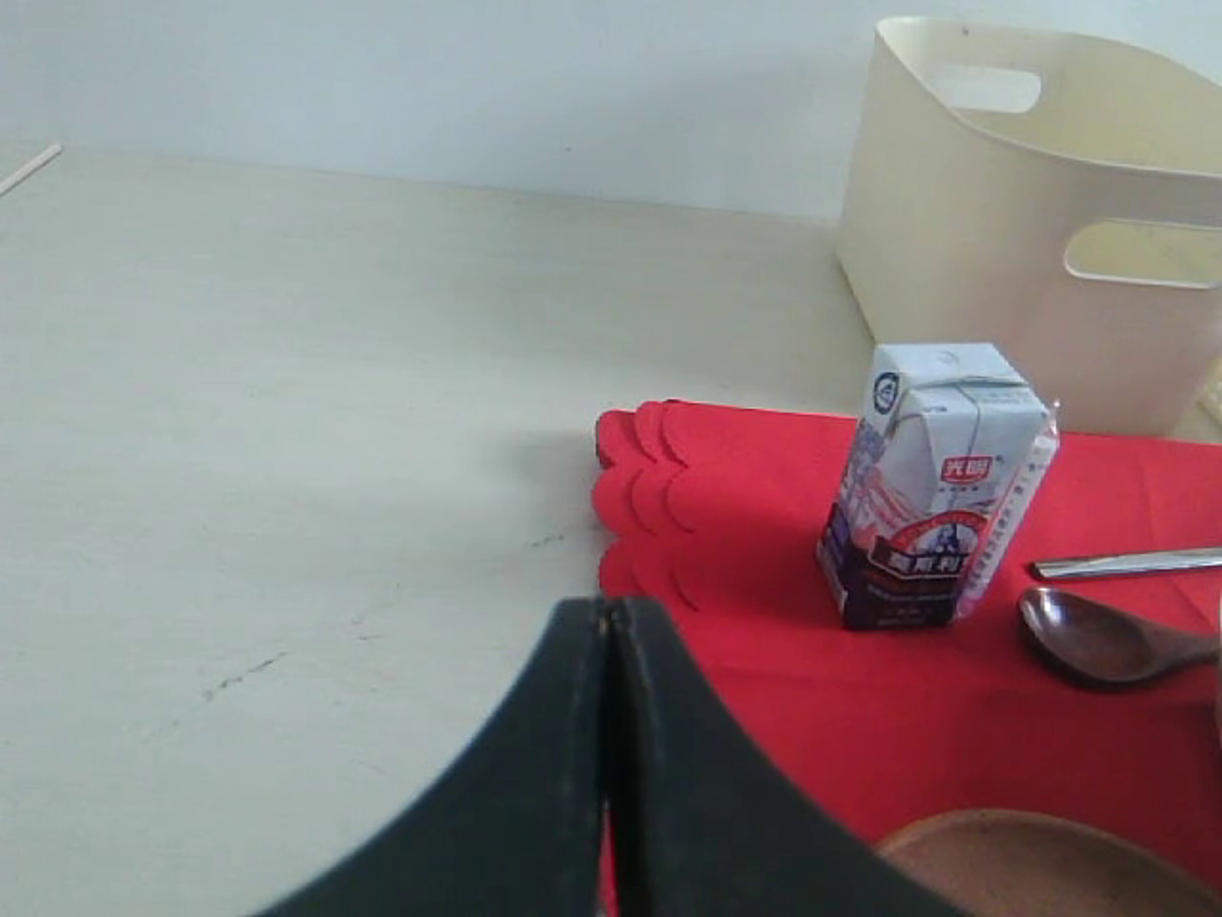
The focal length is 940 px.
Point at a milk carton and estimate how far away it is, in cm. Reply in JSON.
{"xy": [951, 421], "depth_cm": 29.1}
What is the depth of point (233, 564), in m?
0.364
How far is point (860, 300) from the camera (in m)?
0.569
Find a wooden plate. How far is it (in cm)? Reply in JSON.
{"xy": [1003, 864], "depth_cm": 27.6}
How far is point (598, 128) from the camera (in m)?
0.652
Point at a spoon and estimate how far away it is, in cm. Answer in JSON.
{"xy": [1100, 644], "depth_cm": 34.9}
